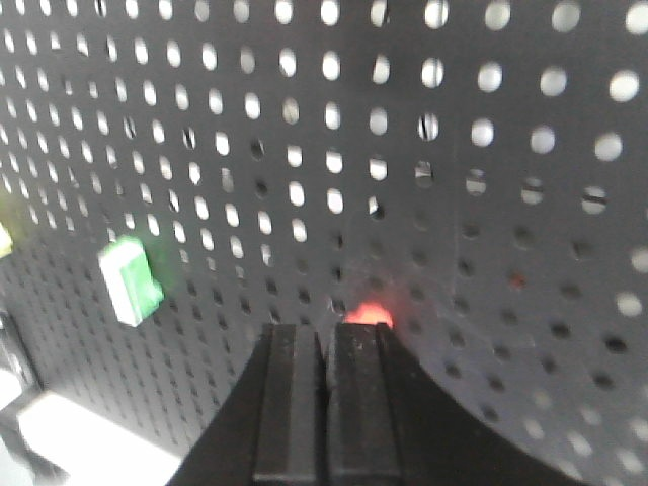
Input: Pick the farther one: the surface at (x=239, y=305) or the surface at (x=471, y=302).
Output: the surface at (x=239, y=305)
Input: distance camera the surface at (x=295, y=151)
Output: 18.4 cm
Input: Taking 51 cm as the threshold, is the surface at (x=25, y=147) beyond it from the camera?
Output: no
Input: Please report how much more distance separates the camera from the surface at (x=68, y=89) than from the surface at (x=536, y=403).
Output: 4.5 cm
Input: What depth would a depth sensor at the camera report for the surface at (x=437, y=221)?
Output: 17.0 cm
